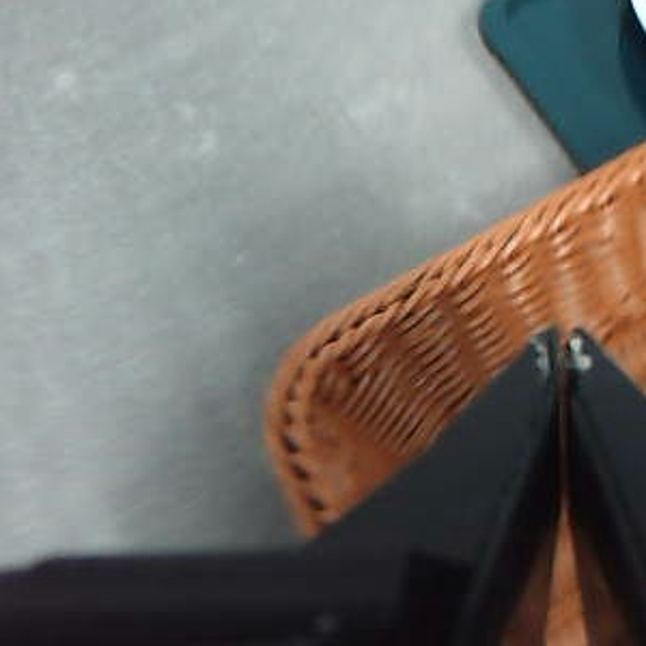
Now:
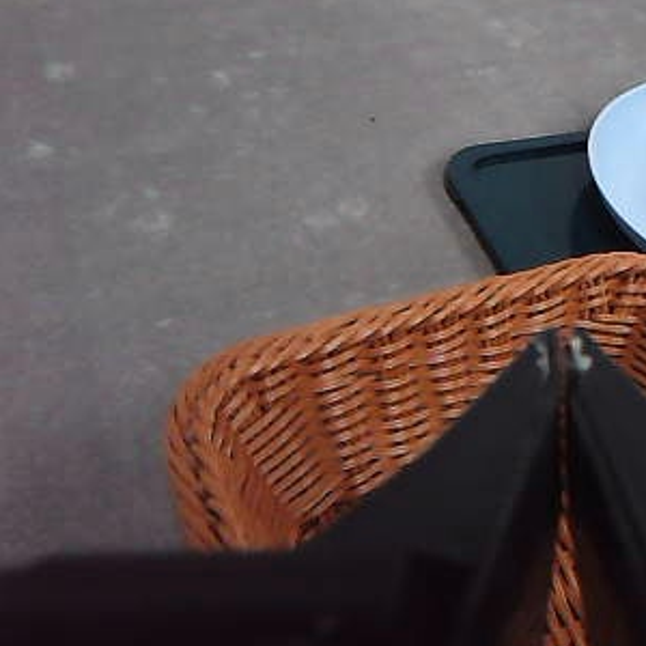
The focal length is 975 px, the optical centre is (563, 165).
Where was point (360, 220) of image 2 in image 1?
[403, 99]
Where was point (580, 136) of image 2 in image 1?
out of view
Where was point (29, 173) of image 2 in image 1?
[62, 111]
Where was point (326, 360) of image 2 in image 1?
[405, 321]
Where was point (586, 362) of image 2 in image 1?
on the gripper
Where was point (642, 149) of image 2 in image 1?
out of view
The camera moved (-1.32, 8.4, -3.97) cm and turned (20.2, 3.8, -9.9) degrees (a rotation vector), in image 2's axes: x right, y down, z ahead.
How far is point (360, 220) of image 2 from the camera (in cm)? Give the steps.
Same point in image 1: (403, 99)
Lens distortion: small
Corrected for the turn = (403, 99) rotated by (-20.2, -3.8, 9.9) degrees = (312, 416)
Disparity in y = 416 − 220 = 196 px
Pixels from centre = 416 − 165 = 251 px
Depth = (focal length × move down − pixels from centre × move ahead) ÷ disparity = (975 × 8.4 − 251 × (-3.97)) ÷ 196 = (8190 − (-996.47)) ÷ 196 = 9186.47 ÷ 196 = 46.9 cm
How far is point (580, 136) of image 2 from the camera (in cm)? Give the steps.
Same point in image 1: out of view, so can't triangulate
Estimated depth ≈ 54.9 cm
